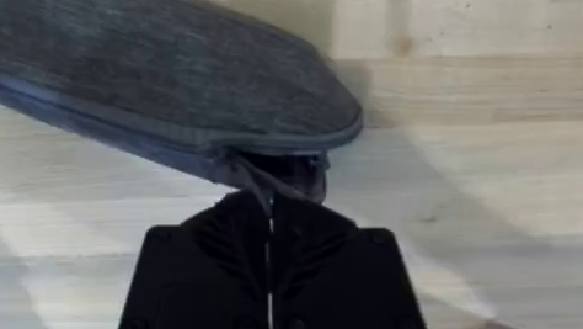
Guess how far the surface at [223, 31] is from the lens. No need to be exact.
roughly 215 millimetres
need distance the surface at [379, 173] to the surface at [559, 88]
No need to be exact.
roughly 122 millimetres
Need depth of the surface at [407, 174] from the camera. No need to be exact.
roughly 312 millimetres
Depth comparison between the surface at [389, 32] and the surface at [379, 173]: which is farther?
the surface at [379, 173]
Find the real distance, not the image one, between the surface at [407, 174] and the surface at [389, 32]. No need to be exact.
roughly 98 millimetres
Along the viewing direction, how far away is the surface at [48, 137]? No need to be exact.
roughly 274 millimetres
